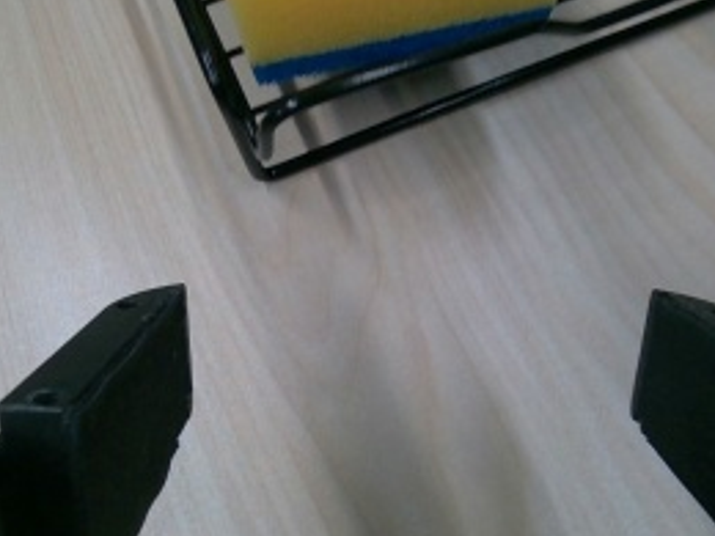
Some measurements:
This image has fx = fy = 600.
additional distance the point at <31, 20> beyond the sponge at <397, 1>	3 inches
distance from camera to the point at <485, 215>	6 inches
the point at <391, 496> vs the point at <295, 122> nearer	the point at <391, 496>
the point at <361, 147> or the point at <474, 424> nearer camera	the point at <474, 424>
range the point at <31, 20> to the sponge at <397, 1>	5 inches
